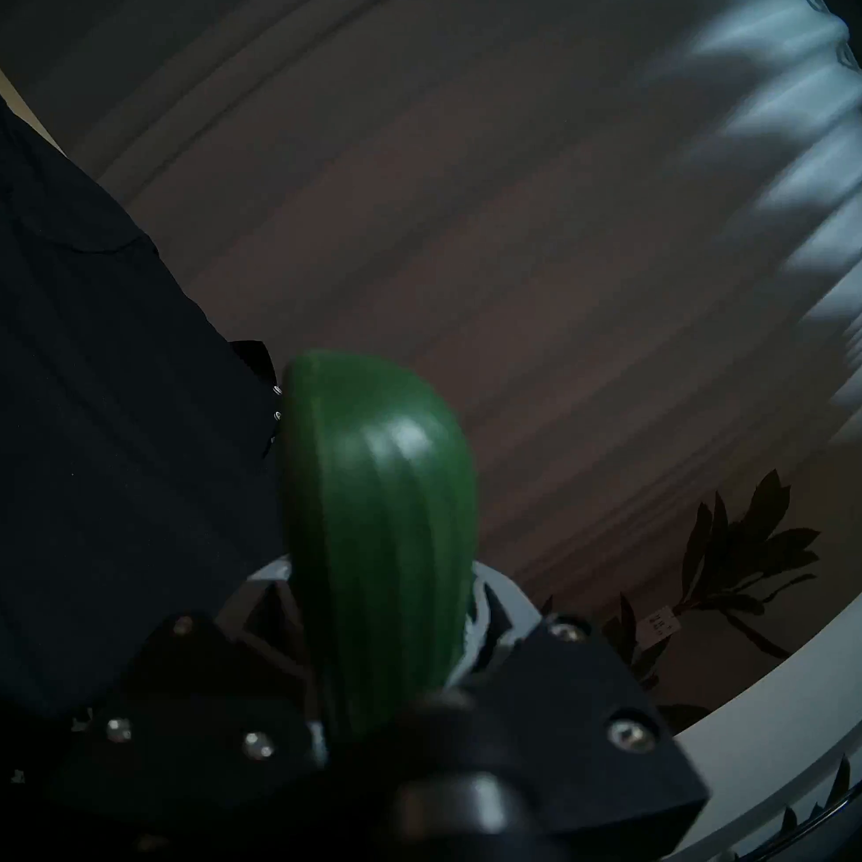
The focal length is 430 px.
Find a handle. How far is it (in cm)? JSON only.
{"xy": [379, 537], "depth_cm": 6.6}
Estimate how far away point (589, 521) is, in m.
1.261
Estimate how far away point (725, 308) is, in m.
1.061
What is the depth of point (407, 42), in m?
0.768
